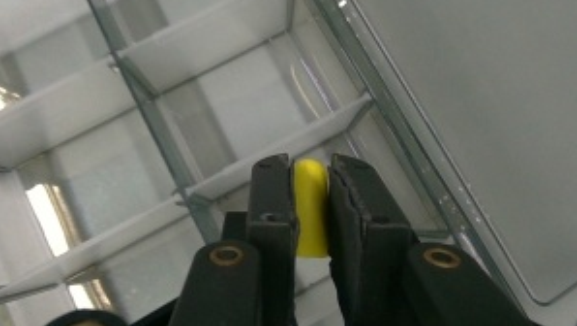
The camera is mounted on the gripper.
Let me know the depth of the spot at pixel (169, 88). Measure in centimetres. The camera is 16.5 centimetres from the spot at pixel (169, 88).
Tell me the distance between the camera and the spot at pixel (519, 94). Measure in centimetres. I'd say 17.0 centimetres.
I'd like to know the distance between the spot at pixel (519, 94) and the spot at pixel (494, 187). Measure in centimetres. Best guess: 3.9 centimetres.
